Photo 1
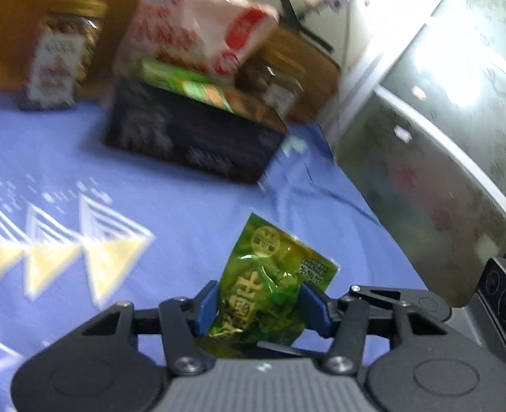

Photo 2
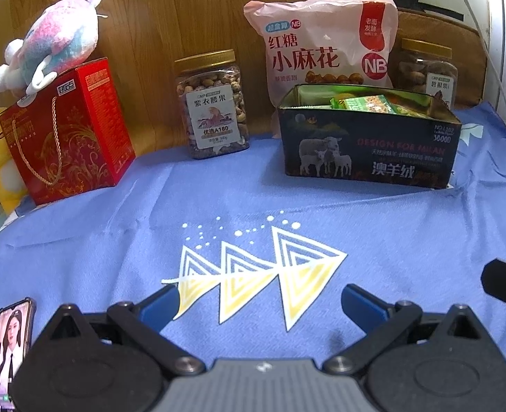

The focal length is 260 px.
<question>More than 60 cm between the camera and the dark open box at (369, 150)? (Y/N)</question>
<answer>N</answer>
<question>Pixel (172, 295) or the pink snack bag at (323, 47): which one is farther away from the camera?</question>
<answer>the pink snack bag at (323, 47)</answer>
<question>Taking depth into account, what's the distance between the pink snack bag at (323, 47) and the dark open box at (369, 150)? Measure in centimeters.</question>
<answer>about 18.1 cm</answer>
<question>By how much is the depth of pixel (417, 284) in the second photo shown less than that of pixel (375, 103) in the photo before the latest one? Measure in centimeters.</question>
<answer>42.5 cm</answer>
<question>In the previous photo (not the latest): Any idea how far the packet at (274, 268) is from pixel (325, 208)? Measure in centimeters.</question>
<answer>about 26.2 cm</answer>
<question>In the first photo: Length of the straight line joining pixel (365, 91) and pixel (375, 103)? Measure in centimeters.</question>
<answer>about 4.4 cm</answer>
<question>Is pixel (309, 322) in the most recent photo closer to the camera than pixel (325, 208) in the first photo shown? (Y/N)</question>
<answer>Y</answer>
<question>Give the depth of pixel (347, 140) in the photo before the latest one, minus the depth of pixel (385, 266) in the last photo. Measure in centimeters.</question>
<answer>47.1 cm</answer>
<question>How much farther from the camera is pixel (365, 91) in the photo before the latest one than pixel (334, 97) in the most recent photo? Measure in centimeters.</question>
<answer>25.6 cm</answer>
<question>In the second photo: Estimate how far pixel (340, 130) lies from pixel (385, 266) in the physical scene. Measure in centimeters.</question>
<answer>about 14.6 cm</answer>
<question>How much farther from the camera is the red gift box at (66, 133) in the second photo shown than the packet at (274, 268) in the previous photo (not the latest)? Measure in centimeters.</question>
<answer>15.5 cm</answer>
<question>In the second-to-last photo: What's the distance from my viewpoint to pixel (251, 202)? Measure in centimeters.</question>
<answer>about 29.5 cm</answer>
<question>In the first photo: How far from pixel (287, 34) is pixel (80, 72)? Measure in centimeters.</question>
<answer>about 38.9 cm</answer>
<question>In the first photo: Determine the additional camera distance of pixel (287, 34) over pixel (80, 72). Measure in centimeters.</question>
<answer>about 18.7 cm</answer>
